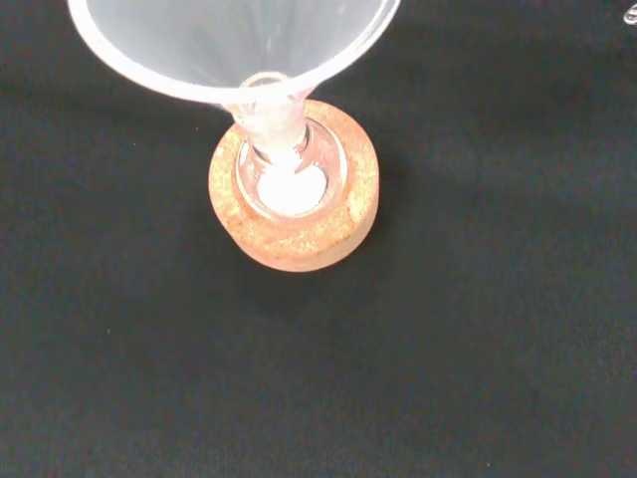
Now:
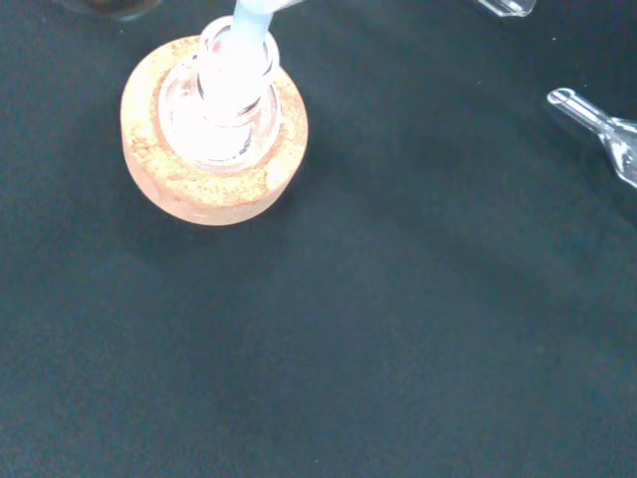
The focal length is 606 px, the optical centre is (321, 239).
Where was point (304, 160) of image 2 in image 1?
[383, 182]
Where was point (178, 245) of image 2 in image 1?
[297, 295]
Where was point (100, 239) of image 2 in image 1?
[231, 311]
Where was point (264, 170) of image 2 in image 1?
[346, 206]
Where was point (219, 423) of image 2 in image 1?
[381, 447]
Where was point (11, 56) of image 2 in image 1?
[119, 182]
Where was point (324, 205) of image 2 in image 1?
[419, 214]
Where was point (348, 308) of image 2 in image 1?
[473, 305]
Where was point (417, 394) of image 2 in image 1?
[572, 372]
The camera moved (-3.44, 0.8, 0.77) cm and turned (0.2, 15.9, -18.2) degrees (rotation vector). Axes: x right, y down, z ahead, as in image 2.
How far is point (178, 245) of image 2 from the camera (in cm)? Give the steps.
Match in image 1: (297, 295)
Lens distortion: small
With the camera's turn undone = (297, 295) rotated by (-0.2, -15.9, 18.2) degrees = (107, 262)
Parallax in x = 107 - 178 = -71 px
Pixels from centre = 107 - 321 = -214 px
Depth = (focal length * move right - pixels from centre * move ahead) / parallax = (606 * (-3.44) - (-214) * 0.77) / (-71) = (-2084.64 - (-164.78)) / (-71) = -1919.86 / (-71) = 27.0 cm
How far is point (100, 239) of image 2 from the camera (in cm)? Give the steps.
Match in image 1: (231, 311)
Lens distortion: small
With the camera's turn undone = (231, 311) rotated by (-0.2, -15.9, 18.2) degrees = (29, 257)
Parallax in x = 29 - 100 = -71 px
Pixels from centre = 29 - 321 = -292 px
Depth = (focal length * move right - pixels from centre * move ahead) / parallax = (606 * (-3.44) - (-292) * 0.77) / (-71) = (-2084.64 - (-224.84)) / (-71) = -1859.8 / (-71) = 26.2 cm
